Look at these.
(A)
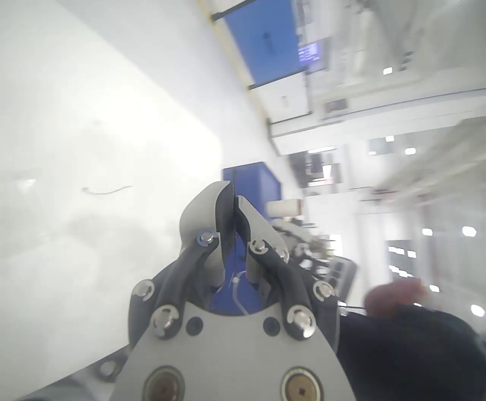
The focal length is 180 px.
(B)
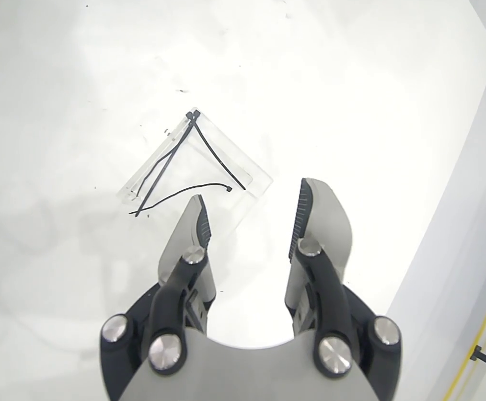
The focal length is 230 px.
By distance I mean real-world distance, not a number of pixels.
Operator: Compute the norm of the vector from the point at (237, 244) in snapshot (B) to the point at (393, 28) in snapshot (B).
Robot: 0.35 meters
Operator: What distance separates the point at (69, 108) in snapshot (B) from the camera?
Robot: 0.18 meters
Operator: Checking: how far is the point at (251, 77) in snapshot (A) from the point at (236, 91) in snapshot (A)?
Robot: 0.65 meters
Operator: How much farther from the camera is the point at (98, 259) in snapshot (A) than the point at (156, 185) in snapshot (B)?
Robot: 0.09 meters
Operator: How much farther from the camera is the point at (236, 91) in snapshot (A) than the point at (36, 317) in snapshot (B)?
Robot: 2.85 meters
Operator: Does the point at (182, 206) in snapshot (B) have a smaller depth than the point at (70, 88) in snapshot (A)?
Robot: yes
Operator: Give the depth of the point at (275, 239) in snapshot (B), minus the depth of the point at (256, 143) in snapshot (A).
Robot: -3.60 meters
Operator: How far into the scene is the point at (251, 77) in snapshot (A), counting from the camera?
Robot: 3.38 meters
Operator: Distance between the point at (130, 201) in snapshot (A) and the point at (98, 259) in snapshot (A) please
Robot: 0.12 meters
